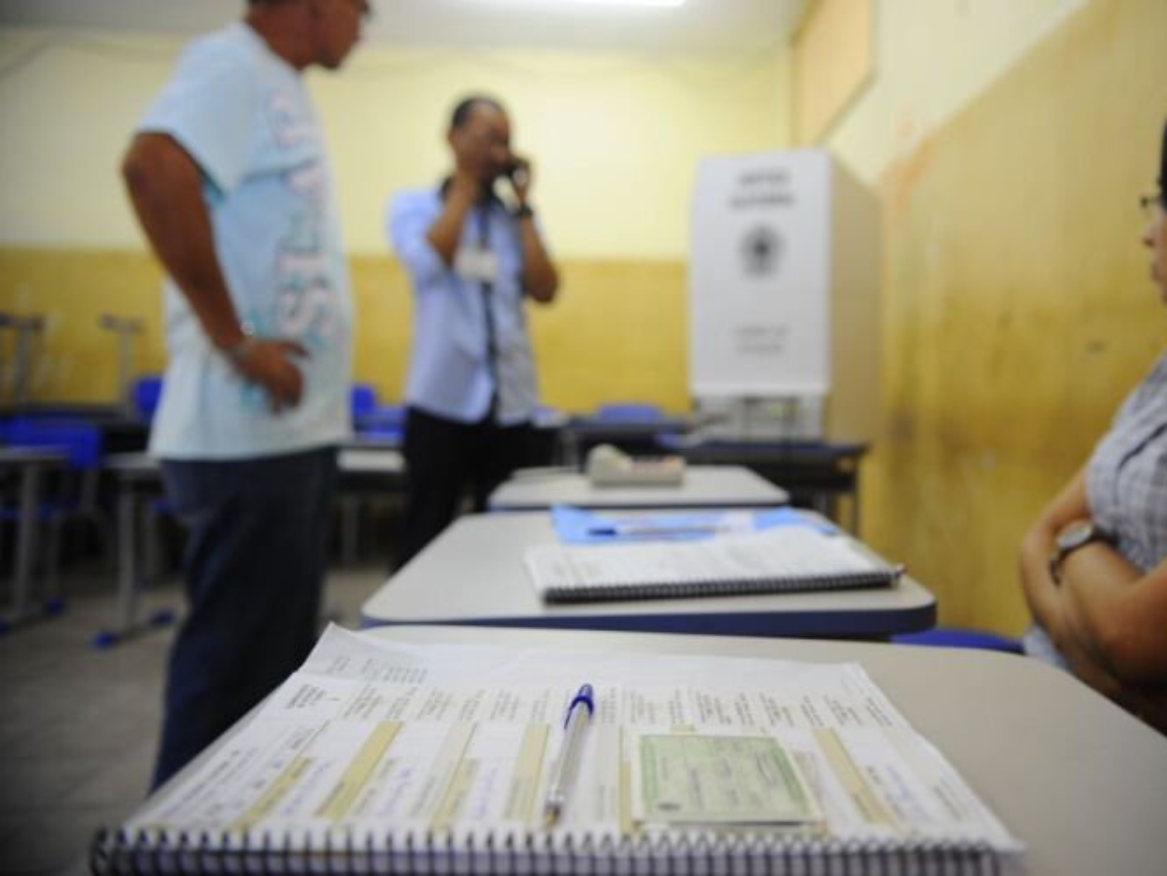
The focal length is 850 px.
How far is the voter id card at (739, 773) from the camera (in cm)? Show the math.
Edge pixels: (632, 791), (810, 791)
Actual size across the view ≈ 8.7 cm
Size in pixels = 810 - 632 = 178 px
Depth = focal length · actual size / size in pixels = 850 · 8.7 / 178 = 41.5 cm
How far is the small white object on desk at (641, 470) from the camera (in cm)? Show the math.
Edge pixels: (585, 462), (684, 476)
Actual size across the view ≈ 20.9 cm
Size in pixels = √((684 - 585)² + (476 - 462)²) = 100 px
Depth = focal length · actual size / size in pixels = 850 · 20.9 / 100 = 177.7 cm
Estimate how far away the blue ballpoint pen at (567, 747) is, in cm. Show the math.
Edge pixels: (587, 683), (552, 825)
Actual size across the view ≈ 7.6 cm
Size in pixels = √((587 - 552)² + (825 - 683)²) = 146 px
Depth = focal length · actual size / size in pixels = 850 · 7.6 / 146 = 44.2 cm
